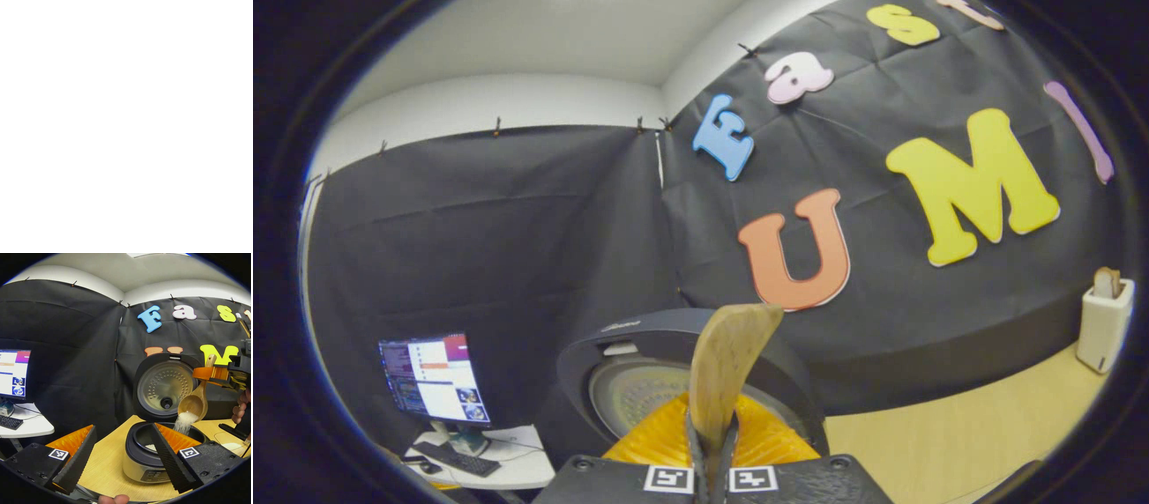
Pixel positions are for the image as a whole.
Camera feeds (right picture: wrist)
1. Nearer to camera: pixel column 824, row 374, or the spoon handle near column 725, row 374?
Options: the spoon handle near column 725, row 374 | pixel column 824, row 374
the spoon handle near column 725, row 374
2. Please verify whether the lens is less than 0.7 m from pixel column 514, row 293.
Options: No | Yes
No
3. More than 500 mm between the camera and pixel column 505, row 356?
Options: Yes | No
Yes
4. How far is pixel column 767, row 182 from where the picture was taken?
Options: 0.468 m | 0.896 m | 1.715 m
0.896 m
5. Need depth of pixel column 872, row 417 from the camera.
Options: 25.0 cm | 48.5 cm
48.5 cm
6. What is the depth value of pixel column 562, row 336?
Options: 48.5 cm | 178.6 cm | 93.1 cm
93.1 cm
